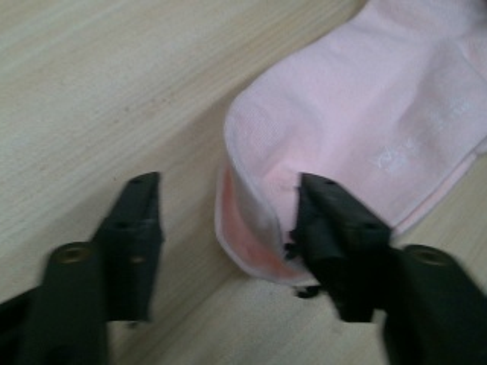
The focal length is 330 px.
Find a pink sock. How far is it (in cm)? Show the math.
Pixel: (376, 111)
Edges: (315, 43), (428, 209)
Apparent size = √((428 - 315)² + (209 - 43)²) = 201 px
Real size ≈ 7.8 cm
Distance from the camera = focal length × real size / apparent size = 330 × 7.8 / 201 = 12.8 cm
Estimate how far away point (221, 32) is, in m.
0.149
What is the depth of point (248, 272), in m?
0.117
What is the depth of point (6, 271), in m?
0.108
